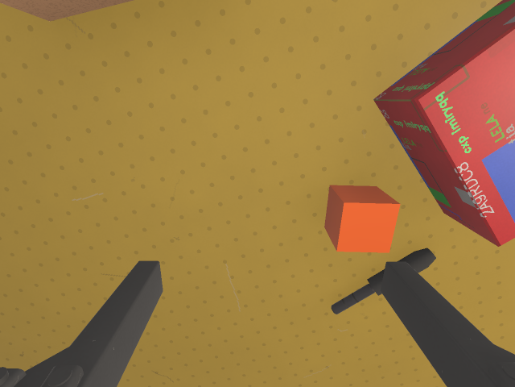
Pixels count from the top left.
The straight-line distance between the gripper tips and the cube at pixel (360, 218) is 0.051 metres.
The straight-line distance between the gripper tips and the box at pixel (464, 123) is 0.097 metres.
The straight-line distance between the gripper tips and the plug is 0.083 metres.
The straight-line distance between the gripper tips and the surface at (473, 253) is 0.137 metres.
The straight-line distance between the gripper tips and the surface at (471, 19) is 0.150 metres.
